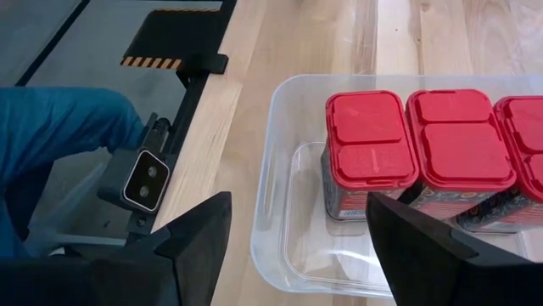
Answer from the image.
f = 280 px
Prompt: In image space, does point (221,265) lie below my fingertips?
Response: yes

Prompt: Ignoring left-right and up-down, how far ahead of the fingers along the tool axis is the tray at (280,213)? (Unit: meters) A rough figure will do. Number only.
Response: 0.11

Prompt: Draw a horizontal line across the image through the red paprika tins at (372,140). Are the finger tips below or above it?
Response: below

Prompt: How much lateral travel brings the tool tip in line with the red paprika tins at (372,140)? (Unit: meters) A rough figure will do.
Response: 0.05 right

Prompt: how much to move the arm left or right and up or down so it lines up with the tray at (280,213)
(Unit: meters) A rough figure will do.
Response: 0.01 left, 0.07 down

